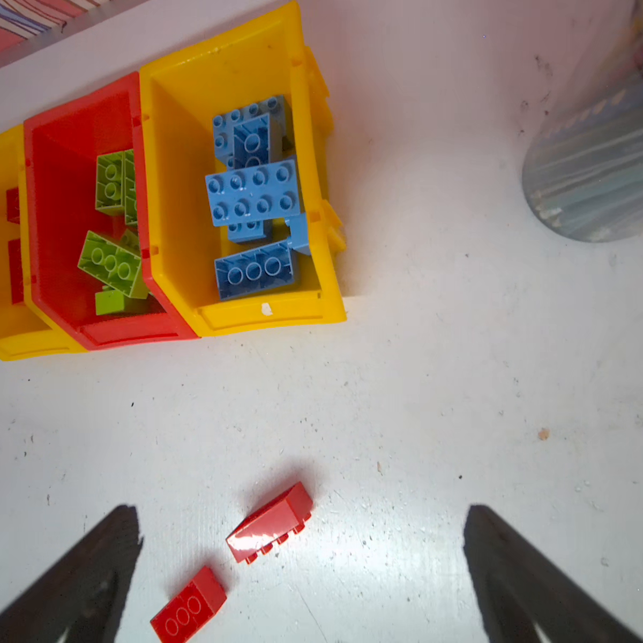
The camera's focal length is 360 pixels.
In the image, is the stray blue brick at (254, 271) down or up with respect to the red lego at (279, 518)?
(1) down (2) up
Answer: (2) up
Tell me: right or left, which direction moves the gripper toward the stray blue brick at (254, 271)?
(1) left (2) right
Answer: (1) left
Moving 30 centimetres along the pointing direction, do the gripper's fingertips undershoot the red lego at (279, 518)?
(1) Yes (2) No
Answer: (2) No
